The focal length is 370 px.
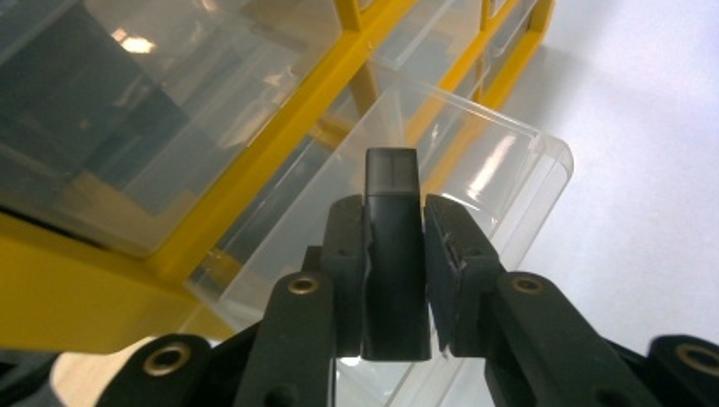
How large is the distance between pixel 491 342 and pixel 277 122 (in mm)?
104

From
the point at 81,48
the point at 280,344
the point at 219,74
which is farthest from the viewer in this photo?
the point at 219,74

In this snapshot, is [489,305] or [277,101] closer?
[489,305]

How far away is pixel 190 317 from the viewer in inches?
5.24

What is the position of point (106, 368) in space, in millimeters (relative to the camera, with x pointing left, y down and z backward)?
(234, 153, -340)

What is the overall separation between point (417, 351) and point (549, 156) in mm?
84

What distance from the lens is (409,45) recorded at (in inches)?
6.89

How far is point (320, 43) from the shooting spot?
141mm

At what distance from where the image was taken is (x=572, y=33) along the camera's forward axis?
15.61 inches

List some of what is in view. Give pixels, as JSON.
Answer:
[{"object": "open clear drawer", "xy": [473, 159]}]

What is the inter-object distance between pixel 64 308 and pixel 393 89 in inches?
5.38

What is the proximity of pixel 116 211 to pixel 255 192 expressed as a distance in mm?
45

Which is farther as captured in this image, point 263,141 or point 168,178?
point 263,141

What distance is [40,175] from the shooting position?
0.085 metres

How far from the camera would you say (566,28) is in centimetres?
40.1

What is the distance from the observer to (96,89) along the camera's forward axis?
0.283 feet

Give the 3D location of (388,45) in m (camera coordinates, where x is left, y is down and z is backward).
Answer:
(-0.013, -0.071, -0.165)

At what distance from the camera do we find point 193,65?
104 millimetres
